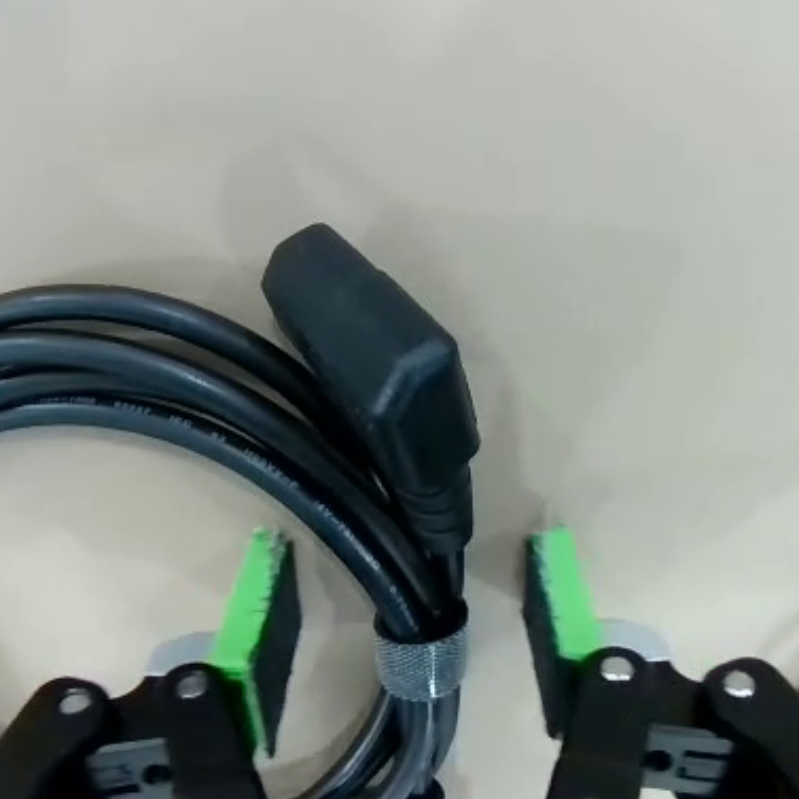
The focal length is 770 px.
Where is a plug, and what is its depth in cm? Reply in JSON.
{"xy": [376, 354], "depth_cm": 10.5}
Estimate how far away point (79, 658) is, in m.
0.153
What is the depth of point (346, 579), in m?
0.152
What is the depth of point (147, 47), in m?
0.125
